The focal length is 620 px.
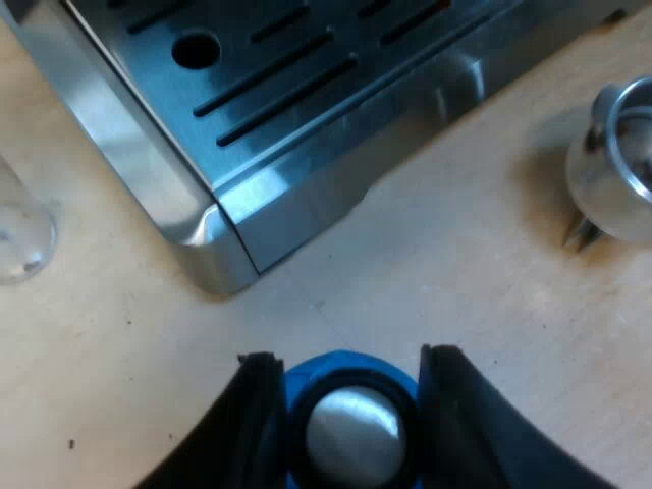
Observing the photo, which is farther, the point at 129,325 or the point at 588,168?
the point at 129,325

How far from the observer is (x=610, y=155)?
226 mm

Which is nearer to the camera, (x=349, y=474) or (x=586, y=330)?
(x=349, y=474)

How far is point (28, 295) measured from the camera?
0.271 m

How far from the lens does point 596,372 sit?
0.268 metres

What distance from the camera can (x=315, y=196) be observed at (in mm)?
248

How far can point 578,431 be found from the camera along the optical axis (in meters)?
0.259

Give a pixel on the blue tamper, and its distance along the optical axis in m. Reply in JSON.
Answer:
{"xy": [351, 428], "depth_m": 0.107}

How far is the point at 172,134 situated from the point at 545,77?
0.194 m

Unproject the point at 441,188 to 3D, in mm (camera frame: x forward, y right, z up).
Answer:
(295, 51, 34)

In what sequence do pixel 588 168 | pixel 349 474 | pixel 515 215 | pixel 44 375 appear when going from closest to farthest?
pixel 349 474
pixel 588 168
pixel 44 375
pixel 515 215

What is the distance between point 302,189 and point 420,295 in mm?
77

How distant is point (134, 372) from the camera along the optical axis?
0.859 feet

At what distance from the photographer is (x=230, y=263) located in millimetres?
242

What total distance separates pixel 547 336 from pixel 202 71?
0.601ft

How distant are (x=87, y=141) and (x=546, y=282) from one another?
0.225 metres

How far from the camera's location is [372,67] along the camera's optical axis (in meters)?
0.249

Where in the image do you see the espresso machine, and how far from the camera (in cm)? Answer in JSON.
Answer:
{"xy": [285, 122], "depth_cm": 23.9}

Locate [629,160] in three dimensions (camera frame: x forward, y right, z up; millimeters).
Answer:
(251, 118, 40)
